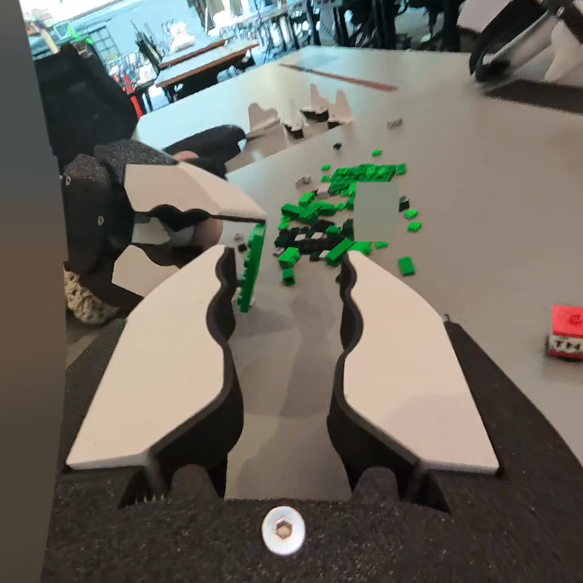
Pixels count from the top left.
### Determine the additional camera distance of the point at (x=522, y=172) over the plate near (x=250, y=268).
around 142 mm

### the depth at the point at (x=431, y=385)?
around 76 mm

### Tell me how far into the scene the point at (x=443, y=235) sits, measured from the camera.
around 256 mm

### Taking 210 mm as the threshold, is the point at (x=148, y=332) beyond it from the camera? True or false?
false

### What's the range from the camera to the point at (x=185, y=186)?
around 185 mm

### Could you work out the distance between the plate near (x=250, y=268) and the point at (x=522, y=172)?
around 257 mm

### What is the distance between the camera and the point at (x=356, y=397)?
around 73 mm

